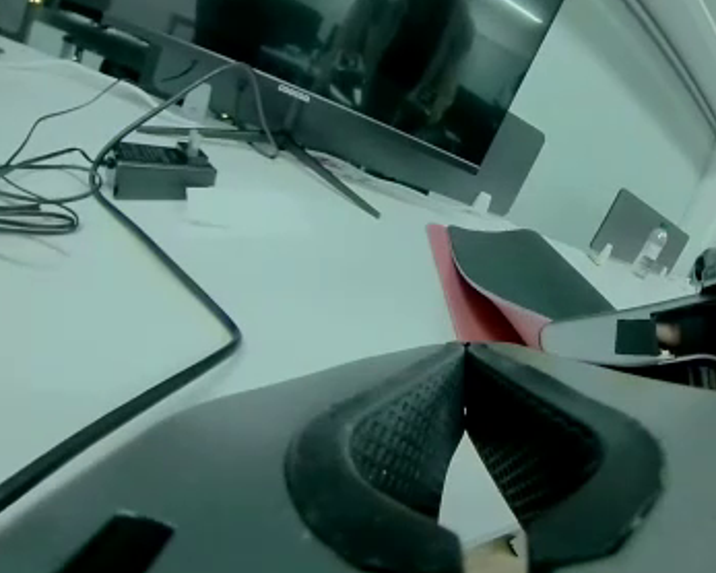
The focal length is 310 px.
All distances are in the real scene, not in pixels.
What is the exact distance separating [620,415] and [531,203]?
1157mm

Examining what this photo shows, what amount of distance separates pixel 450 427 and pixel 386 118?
41.2 cm

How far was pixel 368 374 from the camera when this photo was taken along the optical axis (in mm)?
99

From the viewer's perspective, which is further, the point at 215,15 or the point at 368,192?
the point at 368,192

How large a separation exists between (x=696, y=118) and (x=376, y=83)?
6.280ft

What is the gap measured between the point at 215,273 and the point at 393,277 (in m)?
0.155

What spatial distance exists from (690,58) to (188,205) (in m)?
1.871

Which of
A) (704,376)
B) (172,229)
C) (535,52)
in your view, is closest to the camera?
(704,376)

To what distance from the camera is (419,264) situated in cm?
35.1

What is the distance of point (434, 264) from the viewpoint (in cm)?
36.3

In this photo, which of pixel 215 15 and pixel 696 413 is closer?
pixel 696 413

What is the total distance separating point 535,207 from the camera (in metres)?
1.012

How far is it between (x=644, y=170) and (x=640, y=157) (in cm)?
9.1

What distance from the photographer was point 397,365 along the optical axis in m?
0.105

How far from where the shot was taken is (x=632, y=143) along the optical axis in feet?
2.953

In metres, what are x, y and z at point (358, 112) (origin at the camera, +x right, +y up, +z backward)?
(-0.011, 0.239, -0.397)

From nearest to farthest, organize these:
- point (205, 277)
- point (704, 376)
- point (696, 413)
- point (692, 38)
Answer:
point (696, 413) < point (704, 376) < point (205, 277) < point (692, 38)

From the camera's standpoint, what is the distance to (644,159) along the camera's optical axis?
0.955 metres

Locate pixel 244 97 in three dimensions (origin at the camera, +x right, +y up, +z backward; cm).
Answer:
(-20.3, 28.8, -45.9)

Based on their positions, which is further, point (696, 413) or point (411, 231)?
point (411, 231)

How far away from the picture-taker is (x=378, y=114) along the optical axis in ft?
1.310

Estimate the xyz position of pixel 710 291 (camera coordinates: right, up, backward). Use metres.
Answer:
(0.168, -0.018, -0.095)

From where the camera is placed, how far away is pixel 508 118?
0.545 m
